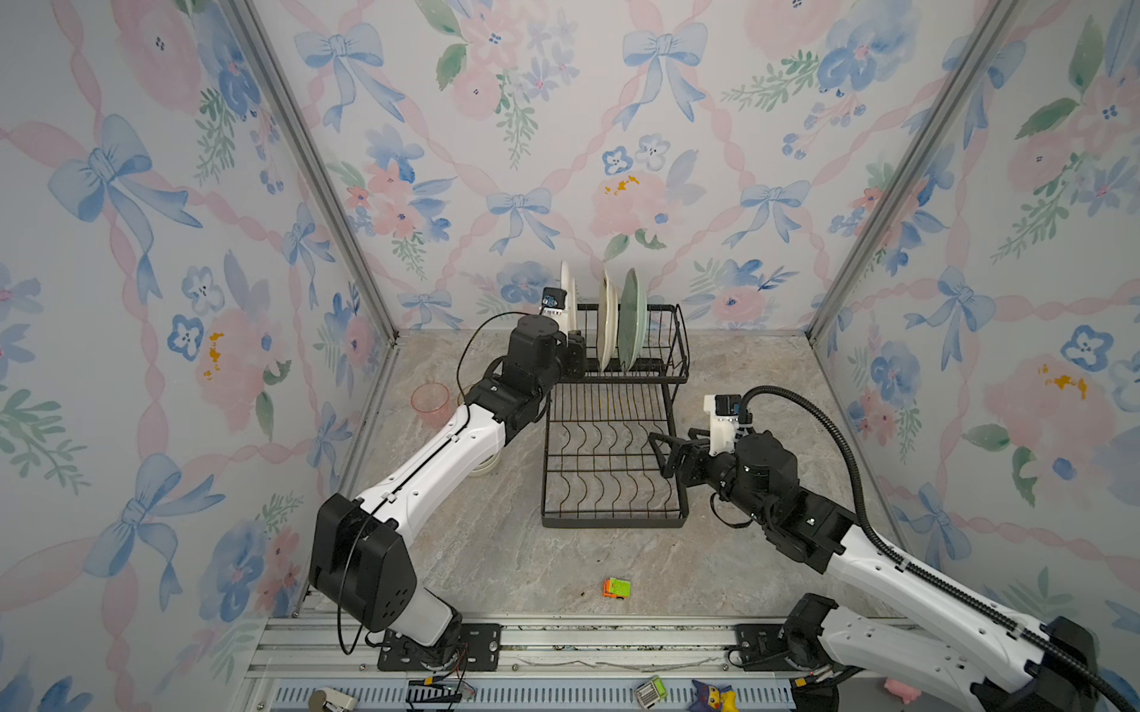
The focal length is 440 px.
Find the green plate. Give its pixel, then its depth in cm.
(632, 345), 76.4 cm
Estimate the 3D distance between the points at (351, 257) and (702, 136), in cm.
81.4
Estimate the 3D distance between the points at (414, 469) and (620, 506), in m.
0.537
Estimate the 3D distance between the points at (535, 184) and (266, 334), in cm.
59.3
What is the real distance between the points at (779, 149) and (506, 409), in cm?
78.6
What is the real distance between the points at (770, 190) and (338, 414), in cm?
107.8
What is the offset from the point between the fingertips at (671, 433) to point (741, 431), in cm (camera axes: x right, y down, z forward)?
7.6, -1.7, -11.4
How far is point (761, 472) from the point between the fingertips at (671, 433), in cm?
21.7
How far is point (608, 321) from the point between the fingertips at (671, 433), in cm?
21.7
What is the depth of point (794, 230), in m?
1.031
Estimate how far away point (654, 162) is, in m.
0.917
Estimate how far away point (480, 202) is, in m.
0.975
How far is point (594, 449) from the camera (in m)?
0.975
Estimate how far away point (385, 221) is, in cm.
100.1
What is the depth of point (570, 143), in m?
0.890
